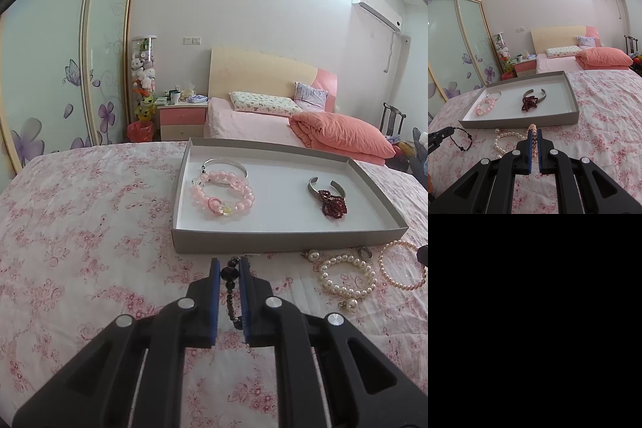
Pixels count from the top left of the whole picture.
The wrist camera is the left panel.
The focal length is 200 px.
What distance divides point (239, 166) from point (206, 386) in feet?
0.971

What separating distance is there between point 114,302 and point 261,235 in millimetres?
149

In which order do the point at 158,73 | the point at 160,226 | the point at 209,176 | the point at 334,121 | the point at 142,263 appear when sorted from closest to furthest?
the point at 142,263
the point at 160,226
the point at 209,176
the point at 334,121
the point at 158,73

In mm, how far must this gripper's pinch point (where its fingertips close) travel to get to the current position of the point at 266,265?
77

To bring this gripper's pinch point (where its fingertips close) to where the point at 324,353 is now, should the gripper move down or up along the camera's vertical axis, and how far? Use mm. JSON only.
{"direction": "down", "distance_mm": 17}

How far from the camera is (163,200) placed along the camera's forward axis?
256 millimetres

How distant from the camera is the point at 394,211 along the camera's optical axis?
226mm

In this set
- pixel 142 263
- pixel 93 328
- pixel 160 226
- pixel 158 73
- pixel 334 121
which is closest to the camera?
pixel 93 328

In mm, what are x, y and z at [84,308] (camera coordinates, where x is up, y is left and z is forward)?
(-86, 121, 143)

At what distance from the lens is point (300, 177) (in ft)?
1.029

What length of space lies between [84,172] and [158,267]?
24.6 cm

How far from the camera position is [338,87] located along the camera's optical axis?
1.784 m

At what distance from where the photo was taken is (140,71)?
1.472 metres

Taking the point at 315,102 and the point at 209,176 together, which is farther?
the point at 315,102

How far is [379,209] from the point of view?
25.8cm

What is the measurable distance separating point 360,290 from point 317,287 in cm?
5.8

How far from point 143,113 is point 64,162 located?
1747 millimetres

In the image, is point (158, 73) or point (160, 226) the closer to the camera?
point (160, 226)

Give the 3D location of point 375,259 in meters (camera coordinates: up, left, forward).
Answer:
(-0.060, -0.209, 0.196)

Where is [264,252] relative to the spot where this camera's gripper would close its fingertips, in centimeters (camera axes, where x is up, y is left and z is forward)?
(-0.4, -4.1, 7.0)

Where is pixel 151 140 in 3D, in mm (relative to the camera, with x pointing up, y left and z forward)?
(747, 643, 1905)

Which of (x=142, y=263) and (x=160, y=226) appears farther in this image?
(x=160, y=226)

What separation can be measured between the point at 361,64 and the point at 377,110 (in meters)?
0.778

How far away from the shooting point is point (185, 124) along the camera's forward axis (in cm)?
178.1

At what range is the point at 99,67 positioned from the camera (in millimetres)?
1070

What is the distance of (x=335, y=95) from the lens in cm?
177.7

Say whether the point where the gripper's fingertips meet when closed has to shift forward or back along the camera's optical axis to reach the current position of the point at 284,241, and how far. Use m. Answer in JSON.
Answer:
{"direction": "forward", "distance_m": 0.057}
